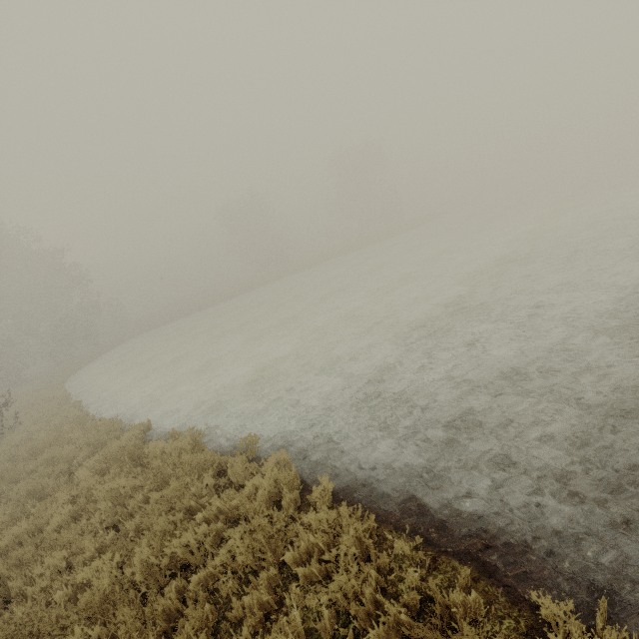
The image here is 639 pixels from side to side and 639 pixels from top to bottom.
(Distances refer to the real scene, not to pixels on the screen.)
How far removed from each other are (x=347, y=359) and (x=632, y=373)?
6498mm

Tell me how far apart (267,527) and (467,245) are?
21735mm

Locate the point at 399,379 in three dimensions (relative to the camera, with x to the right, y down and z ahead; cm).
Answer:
(195, 147, 776)

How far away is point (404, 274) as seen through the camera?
20062 millimetres

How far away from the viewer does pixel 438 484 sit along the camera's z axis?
179 inches

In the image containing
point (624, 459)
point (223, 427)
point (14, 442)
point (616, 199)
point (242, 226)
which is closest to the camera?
point (624, 459)

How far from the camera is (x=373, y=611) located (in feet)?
10.4

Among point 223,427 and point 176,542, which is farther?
point 223,427

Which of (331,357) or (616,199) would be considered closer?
(331,357)

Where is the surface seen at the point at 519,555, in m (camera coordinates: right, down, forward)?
(2.10, 2.48, 3.36)

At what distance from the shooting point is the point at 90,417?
41.9ft

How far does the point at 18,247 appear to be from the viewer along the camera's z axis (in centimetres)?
3198

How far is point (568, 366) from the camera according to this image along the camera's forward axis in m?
5.95

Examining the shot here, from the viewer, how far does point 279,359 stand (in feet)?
42.4

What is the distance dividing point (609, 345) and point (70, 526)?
1122cm

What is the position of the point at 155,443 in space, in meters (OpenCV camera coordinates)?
(-4.02, 3.04, 7.82)

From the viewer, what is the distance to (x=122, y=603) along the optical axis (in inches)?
164

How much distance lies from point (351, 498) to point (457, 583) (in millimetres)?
1795

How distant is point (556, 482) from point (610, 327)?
175 inches

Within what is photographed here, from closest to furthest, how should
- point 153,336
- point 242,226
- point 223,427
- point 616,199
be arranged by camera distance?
point 223,427 → point 616,199 → point 153,336 → point 242,226

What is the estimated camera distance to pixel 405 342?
9.73 m

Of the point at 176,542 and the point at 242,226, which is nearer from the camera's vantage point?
the point at 176,542
